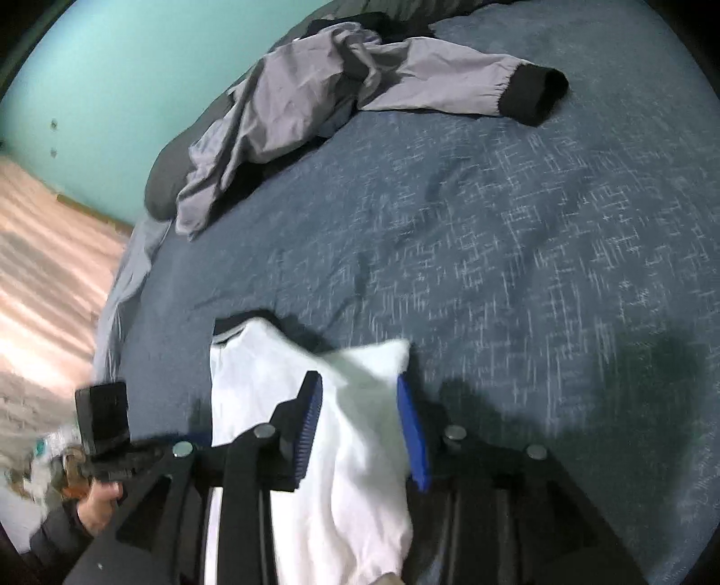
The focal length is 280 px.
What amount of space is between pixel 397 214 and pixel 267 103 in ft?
1.030

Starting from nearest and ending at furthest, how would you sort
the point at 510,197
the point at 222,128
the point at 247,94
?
the point at 510,197 < the point at 247,94 < the point at 222,128

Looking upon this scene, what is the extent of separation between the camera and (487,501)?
0.165ft

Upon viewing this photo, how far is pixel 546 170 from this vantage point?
0.449ft

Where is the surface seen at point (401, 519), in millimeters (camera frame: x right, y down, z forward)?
(20, 102, 106)

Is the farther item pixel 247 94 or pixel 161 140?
pixel 161 140

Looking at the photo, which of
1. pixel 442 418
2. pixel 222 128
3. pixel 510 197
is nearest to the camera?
pixel 442 418

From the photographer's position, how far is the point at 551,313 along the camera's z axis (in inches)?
4.62

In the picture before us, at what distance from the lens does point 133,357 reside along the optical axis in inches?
26.84

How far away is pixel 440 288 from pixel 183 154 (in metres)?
1.095

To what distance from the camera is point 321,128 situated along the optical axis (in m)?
0.340

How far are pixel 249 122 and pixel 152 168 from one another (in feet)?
3.165

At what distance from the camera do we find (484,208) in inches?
6.31

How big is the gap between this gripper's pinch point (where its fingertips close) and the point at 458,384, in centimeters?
5.2

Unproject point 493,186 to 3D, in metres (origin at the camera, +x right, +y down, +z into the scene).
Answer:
(0.091, -0.085, 0.161)

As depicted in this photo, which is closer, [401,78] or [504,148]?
[504,148]

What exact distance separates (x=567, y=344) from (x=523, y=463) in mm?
76

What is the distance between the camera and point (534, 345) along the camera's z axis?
0.118 meters

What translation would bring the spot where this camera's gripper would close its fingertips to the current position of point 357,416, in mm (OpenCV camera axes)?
(-2, 22, 15)

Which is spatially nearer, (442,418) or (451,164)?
(442,418)

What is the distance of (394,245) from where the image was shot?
19.6 centimetres

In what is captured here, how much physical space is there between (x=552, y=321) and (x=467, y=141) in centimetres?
16.4

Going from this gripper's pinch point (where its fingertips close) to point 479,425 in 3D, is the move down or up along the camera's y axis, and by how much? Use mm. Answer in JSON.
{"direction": "down", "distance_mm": 21}

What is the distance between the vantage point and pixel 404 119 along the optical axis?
261 millimetres

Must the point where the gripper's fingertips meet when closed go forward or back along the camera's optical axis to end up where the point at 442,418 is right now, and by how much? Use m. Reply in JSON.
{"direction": "back", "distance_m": 0.038}

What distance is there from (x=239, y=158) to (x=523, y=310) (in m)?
0.456

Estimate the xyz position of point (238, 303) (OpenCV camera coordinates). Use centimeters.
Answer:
(-14.8, -0.9, 31.6)
